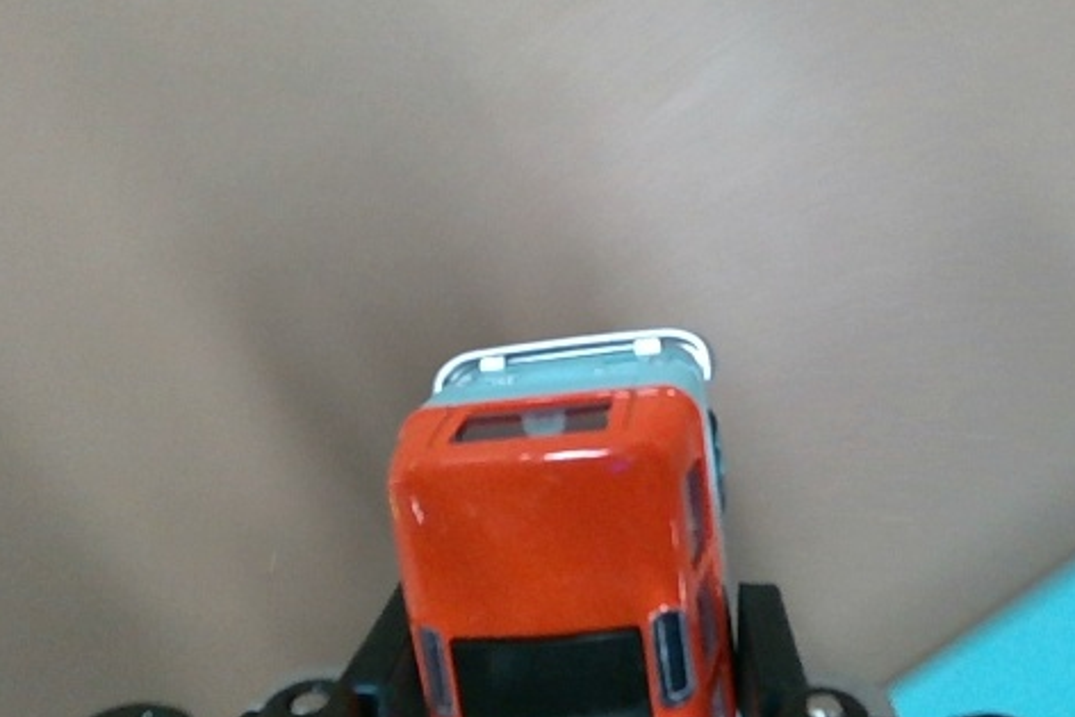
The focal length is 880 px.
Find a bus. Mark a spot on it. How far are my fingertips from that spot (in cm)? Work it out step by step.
Where the fingertips would meet: pixel (596, 631), depth ~ 16.4 cm
Bus: pixel (554, 467), depth ~ 12.1 cm
Ahead = object depth - fingertip depth = 12.1 - 16.4 = -4.3 cm
Right of the fingertips ~ -0.3 cm
Down from the fingertips ~ -3.8 cm
Distance = sqrt(ahead**2 + right**2 + down**2) = sqrt((-4.3)**2 + (-0.3)**2 + (-3.8)**2) = 5.7 cm
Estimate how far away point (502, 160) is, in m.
0.243
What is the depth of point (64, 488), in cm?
24.6
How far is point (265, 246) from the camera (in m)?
0.242
